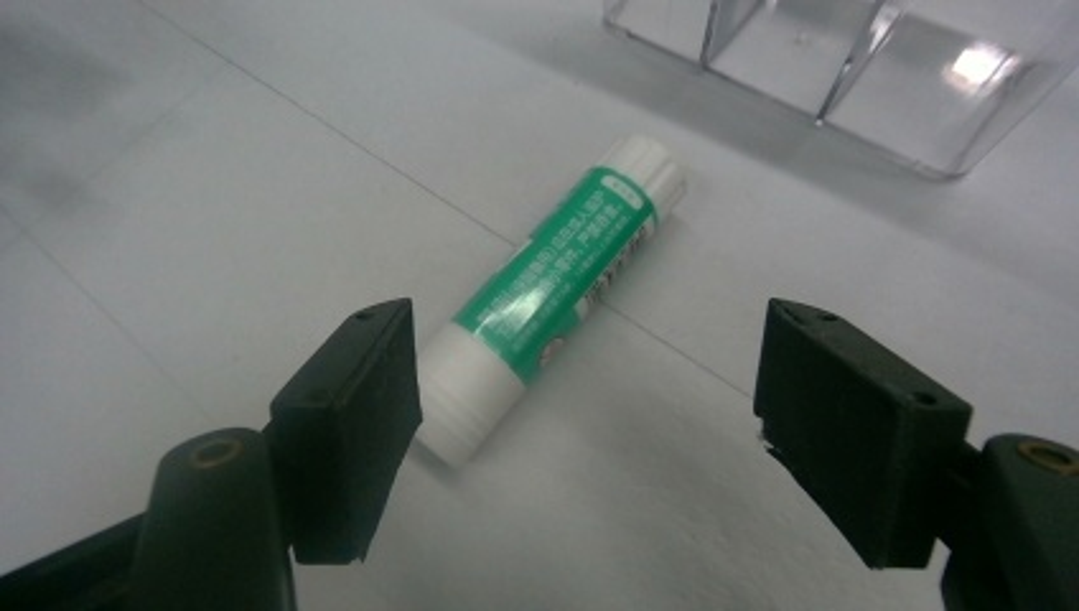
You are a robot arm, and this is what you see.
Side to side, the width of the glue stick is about 0.02 m.
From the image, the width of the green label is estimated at 0.02 m.
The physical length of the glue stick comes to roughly 0.09 m.
